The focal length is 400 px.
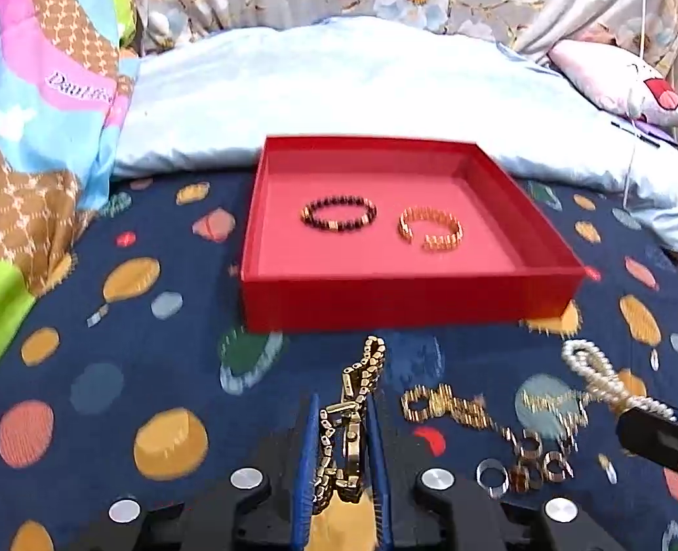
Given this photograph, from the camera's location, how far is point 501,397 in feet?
0.762

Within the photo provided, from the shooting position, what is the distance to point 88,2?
0.492 m

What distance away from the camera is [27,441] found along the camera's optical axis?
0.591 feet

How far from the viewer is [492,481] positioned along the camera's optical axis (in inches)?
7.44

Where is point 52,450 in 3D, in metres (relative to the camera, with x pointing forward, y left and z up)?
(0.180, 0.172, -0.102)

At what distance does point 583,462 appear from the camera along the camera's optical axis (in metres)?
0.193

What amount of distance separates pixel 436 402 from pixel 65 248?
0.355 meters

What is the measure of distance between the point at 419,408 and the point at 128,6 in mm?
1034

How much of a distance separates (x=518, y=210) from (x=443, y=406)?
211mm

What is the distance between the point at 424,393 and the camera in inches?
9.18

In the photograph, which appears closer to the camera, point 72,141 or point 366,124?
point 72,141

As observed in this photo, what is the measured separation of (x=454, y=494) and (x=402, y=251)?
280 mm

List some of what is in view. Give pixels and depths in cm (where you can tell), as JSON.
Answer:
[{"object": "gold chain bracelet", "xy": [352, 414]}, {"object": "red tray", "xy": [409, 300], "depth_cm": 25.3}]

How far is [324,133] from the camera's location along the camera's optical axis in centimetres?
41.7

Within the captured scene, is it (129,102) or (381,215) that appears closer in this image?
(381,215)

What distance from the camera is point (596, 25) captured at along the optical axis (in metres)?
0.888

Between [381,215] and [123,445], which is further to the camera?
[381,215]

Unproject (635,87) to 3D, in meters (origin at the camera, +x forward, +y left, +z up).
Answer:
(0.783, -0.794, 0.520)
